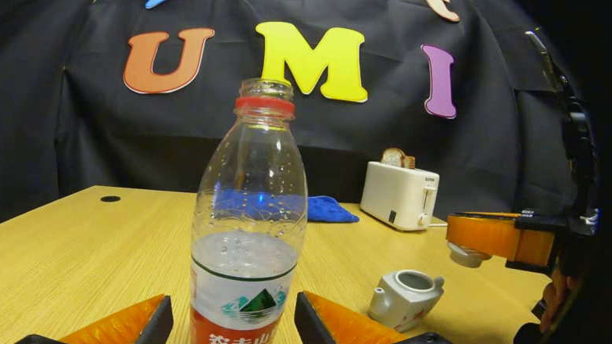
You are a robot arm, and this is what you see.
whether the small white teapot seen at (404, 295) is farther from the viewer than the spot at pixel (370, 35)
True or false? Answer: false
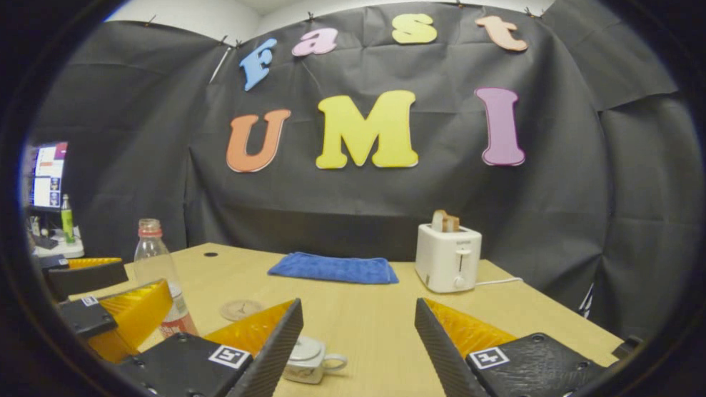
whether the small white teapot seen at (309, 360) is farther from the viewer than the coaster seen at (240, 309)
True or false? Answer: false
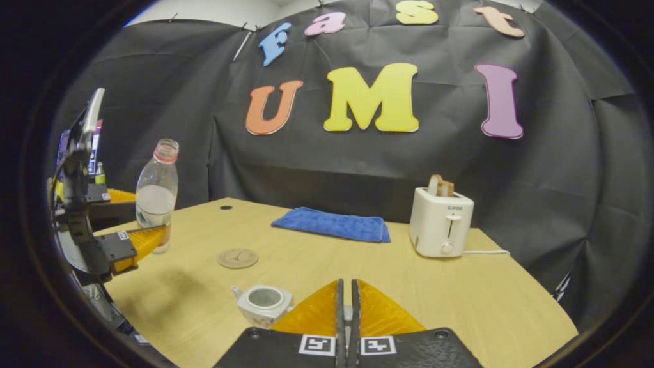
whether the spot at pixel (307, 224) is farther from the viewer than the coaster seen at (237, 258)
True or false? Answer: true
